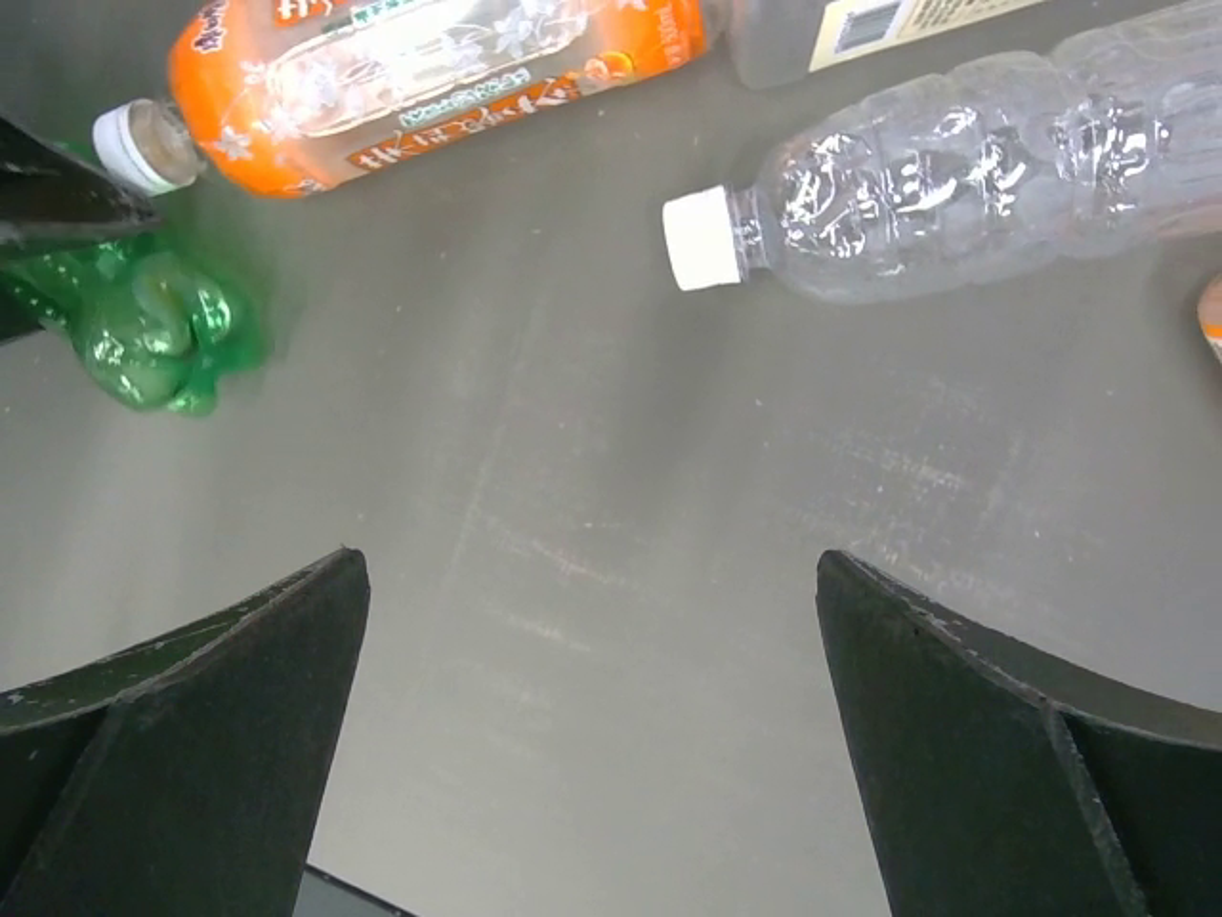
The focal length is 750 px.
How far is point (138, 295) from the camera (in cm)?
25.9
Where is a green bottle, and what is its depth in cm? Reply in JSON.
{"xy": [149, 323], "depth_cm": 26.0}
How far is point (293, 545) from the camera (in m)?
0.319
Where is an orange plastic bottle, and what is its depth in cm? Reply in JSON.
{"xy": [302, 96], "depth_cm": 23.1}
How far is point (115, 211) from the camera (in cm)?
25.2
